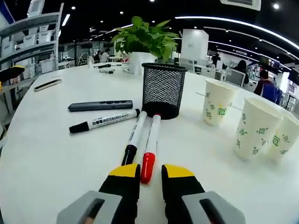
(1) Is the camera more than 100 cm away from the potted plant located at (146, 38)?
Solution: No.
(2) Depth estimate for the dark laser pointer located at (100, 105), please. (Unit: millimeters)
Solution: ~237 mm.
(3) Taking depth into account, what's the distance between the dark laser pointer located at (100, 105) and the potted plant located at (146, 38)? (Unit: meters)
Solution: ~0.458 m.
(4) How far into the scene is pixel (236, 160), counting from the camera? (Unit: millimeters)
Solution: ~132 mm.
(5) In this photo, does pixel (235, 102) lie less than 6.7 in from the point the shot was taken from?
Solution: No.
